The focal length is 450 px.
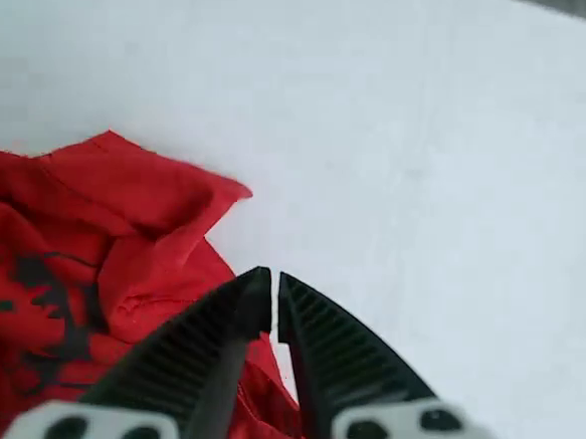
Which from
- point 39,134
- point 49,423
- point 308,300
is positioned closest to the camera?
point 49,423

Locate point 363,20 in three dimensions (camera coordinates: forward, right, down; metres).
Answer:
(0.322, 0.050, -0.141)

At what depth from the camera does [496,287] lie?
305mm

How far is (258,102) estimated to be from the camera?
0.992ft

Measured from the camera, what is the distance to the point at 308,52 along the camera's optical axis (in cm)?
31.2

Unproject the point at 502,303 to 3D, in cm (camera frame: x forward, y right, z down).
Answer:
(30.4, 14.0, 5.7)

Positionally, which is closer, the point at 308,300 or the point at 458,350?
the point at 308,300

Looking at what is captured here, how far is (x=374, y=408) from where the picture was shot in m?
0.08

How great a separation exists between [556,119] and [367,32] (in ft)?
0.49

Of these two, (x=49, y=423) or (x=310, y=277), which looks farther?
(x=310, y=277)

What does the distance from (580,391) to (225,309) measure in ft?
0.98

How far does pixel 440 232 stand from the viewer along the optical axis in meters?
0.30

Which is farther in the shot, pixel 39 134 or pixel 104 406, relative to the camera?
pixel 39 134

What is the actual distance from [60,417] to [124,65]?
0.27m

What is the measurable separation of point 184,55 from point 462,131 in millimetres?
197

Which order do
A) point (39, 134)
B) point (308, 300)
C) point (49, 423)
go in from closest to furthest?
point (49, 423) < point (308, 300) < point (39, 134)

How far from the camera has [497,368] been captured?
0.30m

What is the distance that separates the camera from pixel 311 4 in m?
0.32

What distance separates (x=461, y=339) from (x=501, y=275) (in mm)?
51

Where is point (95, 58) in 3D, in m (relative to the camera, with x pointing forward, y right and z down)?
(0.292, -0.126, -0.103)

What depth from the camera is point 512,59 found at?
1.084ft

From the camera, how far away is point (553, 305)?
0.31 m

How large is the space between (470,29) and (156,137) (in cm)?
23.7
